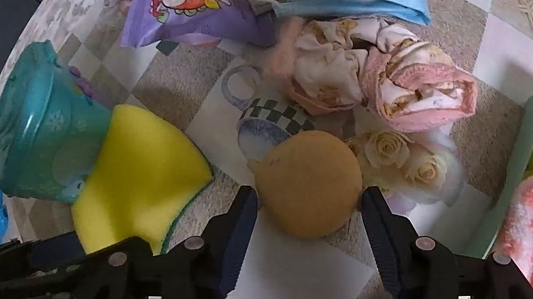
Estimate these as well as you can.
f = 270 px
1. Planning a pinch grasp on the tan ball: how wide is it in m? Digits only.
0.048
